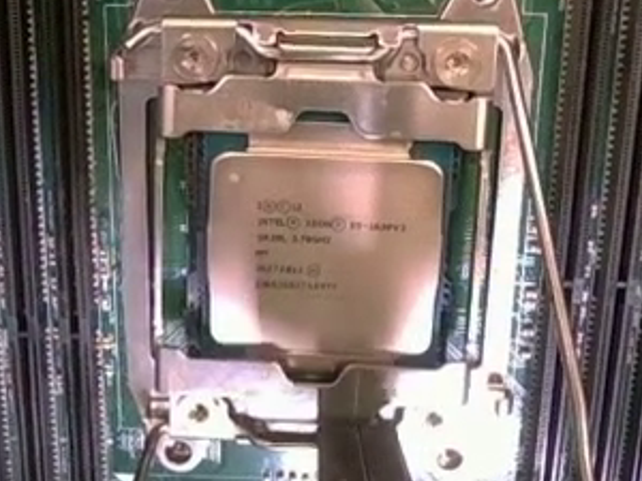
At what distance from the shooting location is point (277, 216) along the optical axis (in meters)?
0.156

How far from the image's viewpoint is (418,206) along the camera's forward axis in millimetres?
153

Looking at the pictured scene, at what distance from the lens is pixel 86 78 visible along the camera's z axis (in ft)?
0.502

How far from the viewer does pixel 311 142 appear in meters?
0.152

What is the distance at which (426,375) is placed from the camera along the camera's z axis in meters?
0.168

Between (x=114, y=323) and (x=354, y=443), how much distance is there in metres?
0.056

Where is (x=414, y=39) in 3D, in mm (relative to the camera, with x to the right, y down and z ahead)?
(17, -36, 149)

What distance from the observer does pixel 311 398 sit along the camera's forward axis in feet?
0.555

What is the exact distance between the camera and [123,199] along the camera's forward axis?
160 mm

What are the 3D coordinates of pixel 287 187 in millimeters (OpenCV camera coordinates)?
(-6, -10, 153)

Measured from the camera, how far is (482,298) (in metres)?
0.167

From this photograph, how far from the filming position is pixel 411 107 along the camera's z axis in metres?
0.149

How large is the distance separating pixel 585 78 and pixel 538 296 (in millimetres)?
43

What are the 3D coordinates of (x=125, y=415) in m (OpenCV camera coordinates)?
(-0.041, 0.036, 0.175)

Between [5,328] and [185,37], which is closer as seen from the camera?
[185,37]

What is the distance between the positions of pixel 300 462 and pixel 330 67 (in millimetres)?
83

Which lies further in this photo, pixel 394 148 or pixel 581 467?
pixel 581 467

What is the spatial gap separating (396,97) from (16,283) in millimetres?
83

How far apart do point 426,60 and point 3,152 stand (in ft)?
0.265

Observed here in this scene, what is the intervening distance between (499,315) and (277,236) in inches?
1.87

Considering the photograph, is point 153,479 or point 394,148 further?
point 153,479
